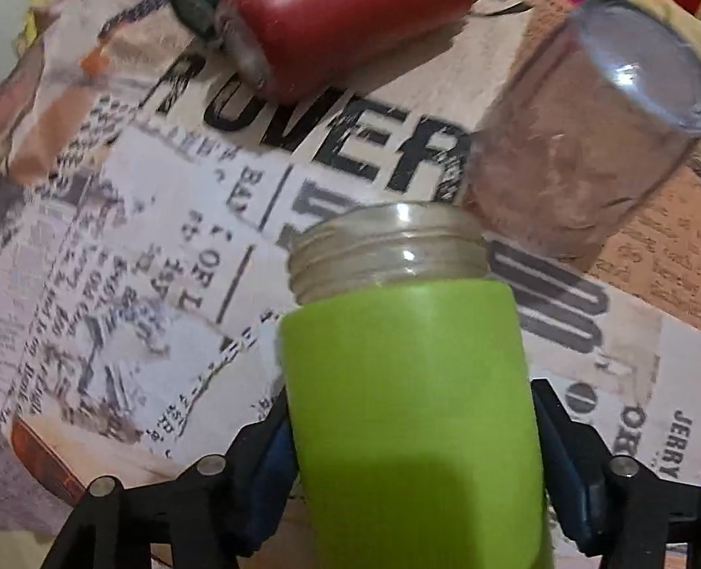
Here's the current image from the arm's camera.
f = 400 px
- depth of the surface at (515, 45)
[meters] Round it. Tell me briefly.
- About 0.17m from the camera.
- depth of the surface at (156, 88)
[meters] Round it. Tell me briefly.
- About 0.17m from the camera.
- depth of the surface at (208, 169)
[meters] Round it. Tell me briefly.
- About 0.16m from the camera.
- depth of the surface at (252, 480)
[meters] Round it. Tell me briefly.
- About 0.08m from the camera.
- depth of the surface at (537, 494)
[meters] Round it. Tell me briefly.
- About 0.08m from the camera.
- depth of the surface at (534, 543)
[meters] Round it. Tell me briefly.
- About 0.07m from the camera.
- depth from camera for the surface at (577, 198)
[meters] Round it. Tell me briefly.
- Maybe 0.11m.
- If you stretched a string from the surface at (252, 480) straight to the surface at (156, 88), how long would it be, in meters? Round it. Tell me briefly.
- My estimate is 0.19m.
